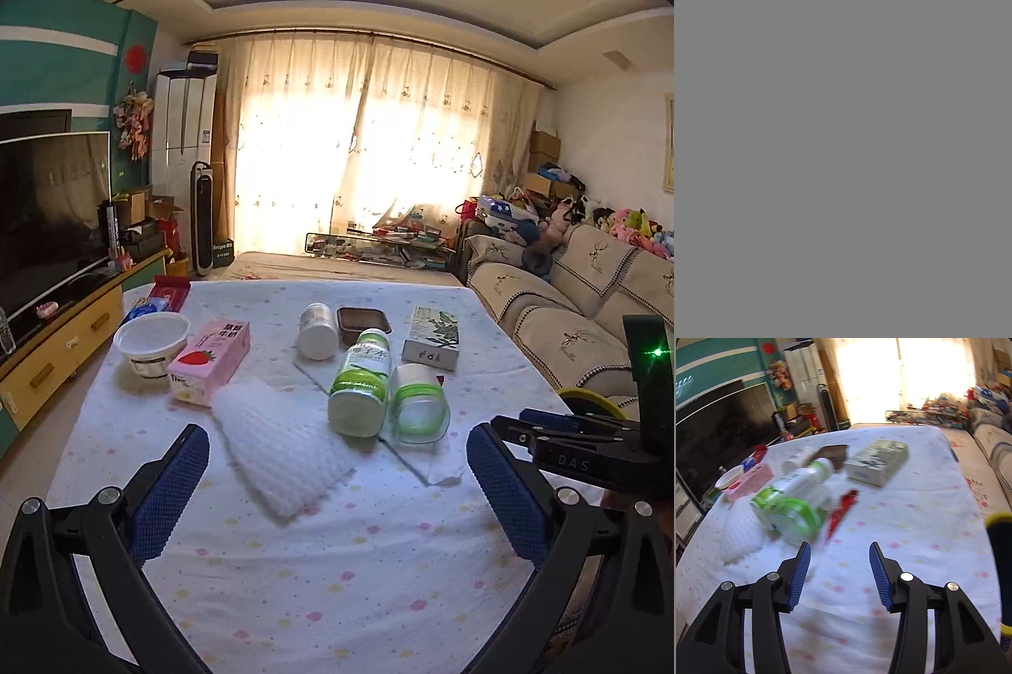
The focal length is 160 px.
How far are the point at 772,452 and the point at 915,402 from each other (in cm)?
260.9

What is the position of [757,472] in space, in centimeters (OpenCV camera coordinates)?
(-20.3, -8.0, 33.2)

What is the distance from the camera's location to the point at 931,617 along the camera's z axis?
0.11m

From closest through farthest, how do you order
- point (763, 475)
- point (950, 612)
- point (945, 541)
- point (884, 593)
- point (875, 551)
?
point (950, 612)
point (884, 593)
point (875, 551)
point (945, 541)
point (763, 475)

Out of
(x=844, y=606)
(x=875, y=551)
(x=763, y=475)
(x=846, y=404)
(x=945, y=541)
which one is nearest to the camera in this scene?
(x=875, y=551)

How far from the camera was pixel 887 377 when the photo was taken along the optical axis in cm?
189.4

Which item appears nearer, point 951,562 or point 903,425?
point 951,562

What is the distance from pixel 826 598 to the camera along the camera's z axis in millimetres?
146

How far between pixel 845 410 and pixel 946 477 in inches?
110.65

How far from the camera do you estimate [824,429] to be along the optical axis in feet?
7.67

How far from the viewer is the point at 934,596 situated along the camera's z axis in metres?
0.06

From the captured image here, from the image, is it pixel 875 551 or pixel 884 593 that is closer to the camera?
pixel 884 593

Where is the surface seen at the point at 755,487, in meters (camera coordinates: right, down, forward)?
(-0.207, -0.044, 0.335)

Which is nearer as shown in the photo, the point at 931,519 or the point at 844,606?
the point at 844,606

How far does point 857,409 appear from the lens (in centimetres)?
246.6

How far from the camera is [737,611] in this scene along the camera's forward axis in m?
0.05

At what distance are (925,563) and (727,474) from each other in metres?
0.50

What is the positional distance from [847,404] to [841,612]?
9.894 ft

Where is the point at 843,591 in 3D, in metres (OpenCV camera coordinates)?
(0.000, 0.088, 0.149)

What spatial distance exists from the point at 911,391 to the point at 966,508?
2714 millimetres

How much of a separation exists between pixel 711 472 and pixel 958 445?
8.622 feet

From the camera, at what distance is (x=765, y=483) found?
34.8cm

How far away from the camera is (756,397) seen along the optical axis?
56.08 inches
